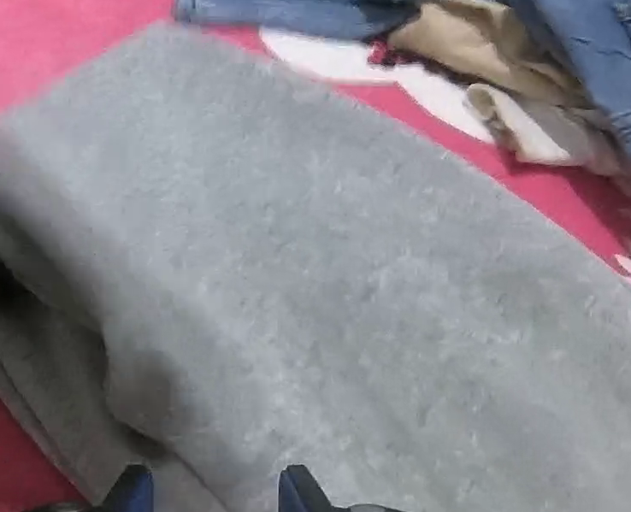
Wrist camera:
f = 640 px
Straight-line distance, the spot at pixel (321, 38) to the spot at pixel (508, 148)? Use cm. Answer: 14.7 centimetres
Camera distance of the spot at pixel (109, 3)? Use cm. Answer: 42.6 centimetres
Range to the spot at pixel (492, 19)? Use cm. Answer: 37.5 centimetres
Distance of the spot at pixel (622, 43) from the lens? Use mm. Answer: 314 millimetres
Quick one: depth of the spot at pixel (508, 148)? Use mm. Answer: 368 millimetres
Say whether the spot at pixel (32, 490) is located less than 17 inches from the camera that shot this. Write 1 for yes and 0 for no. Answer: 1
